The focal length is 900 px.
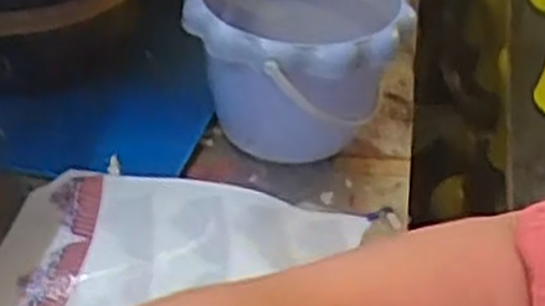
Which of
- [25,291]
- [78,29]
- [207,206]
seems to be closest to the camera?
[25,291]

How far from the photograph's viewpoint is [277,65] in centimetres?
56.3

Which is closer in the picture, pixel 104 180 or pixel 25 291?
pixel 25 291

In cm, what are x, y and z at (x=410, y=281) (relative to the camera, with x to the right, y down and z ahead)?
(4.5, 4.2, 29.2)

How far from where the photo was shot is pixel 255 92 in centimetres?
59.3

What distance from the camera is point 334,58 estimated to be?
565 millimetres

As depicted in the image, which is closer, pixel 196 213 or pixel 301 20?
pixel 196 213

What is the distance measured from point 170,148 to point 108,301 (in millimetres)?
152

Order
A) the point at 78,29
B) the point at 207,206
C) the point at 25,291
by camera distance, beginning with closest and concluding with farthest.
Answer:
1. the point at 25,291
2. the point at 207,206
3. the point at 78,29

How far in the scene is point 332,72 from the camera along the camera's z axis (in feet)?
1.866

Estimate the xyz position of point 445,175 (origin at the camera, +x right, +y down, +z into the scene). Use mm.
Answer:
(234, 30, 1214)

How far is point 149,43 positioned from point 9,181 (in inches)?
8.11

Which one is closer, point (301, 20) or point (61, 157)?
point (61, 157)

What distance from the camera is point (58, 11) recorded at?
64.9 centimetres

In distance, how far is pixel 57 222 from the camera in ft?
1.926

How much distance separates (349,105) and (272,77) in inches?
2.32

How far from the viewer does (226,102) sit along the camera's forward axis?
0.627m

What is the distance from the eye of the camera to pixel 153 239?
57.0 cm

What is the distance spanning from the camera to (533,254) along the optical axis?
0.321 meters

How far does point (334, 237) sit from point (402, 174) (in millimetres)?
90

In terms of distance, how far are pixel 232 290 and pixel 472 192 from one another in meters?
1.034

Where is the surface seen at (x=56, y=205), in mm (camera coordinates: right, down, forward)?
(-145, 35, 602)

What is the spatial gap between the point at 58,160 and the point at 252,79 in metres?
0.154
